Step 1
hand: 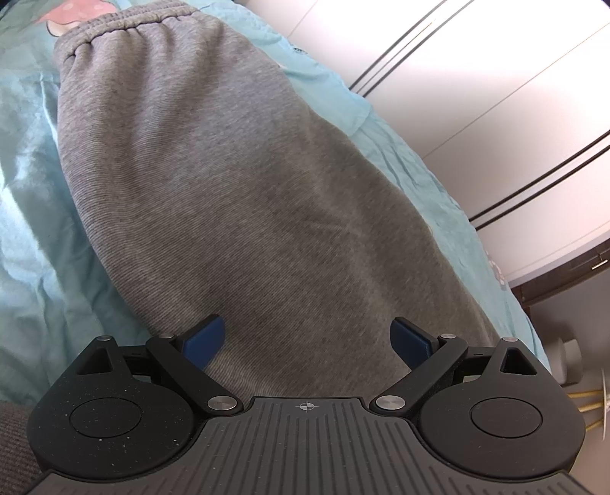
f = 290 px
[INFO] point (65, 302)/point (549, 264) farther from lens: point (549, 264)
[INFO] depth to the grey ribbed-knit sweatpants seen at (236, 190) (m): 0.177
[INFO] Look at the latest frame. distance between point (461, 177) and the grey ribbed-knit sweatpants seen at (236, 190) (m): 1.301
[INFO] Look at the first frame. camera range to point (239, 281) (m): 0.160
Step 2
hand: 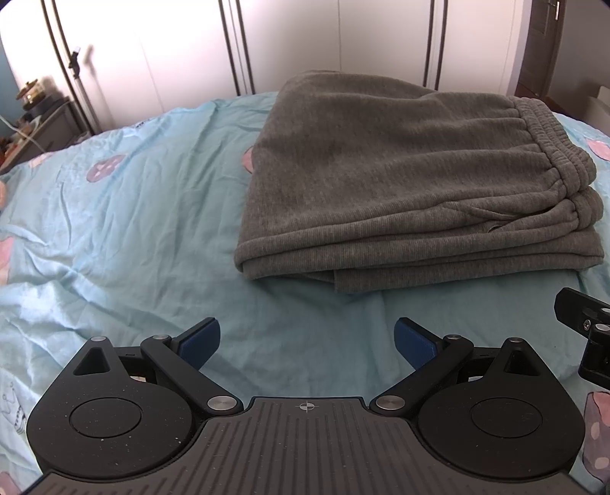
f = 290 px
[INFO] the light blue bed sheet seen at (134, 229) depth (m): 0.248
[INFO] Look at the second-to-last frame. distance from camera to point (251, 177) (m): 0.186
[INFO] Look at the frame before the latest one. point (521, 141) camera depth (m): 0.919
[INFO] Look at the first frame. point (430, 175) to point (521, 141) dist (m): 0.903
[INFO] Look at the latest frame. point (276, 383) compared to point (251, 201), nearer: point (276, 383)
